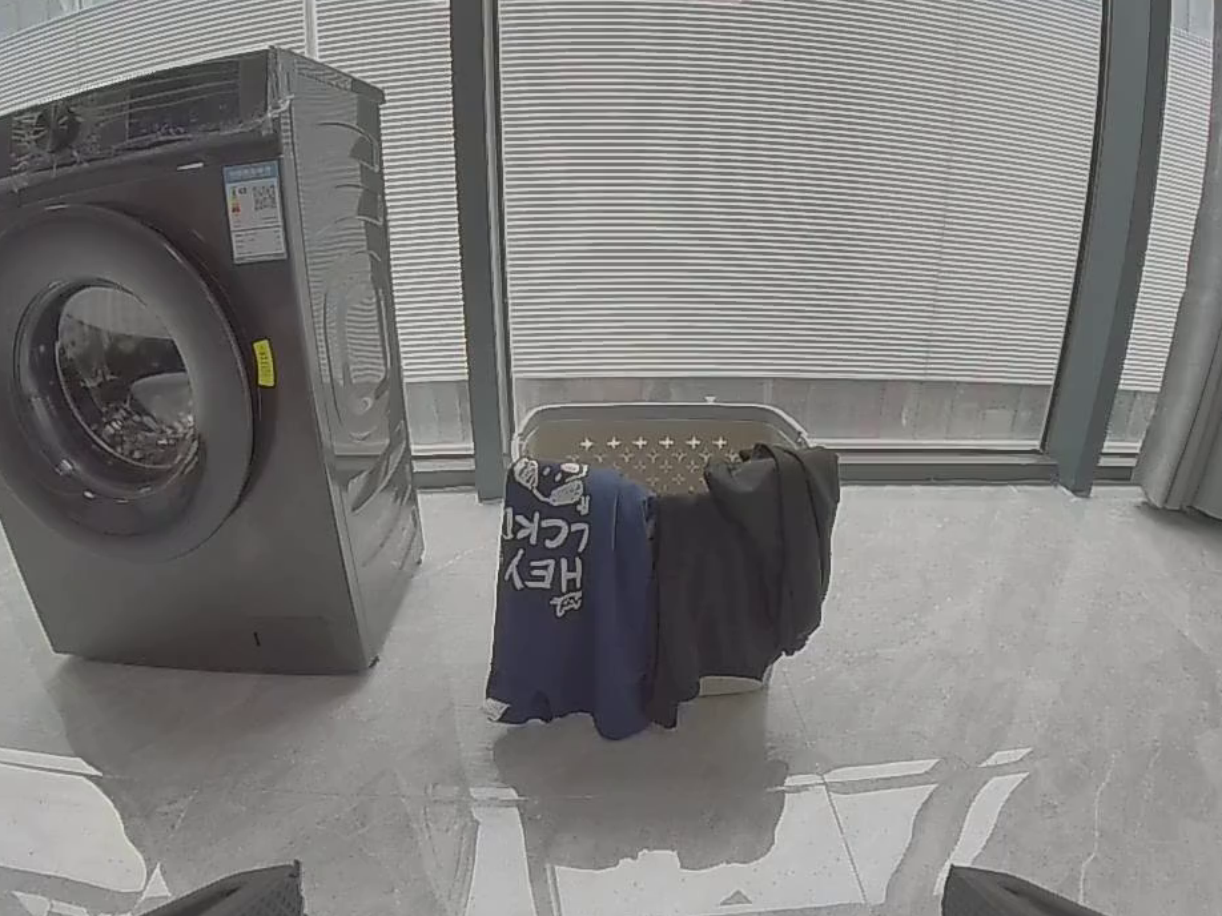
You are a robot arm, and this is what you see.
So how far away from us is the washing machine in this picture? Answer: approximately 0.678 metres
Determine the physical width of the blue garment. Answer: approximately 0.184 metres
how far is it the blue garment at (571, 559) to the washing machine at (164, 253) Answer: approximately 0.594 metres
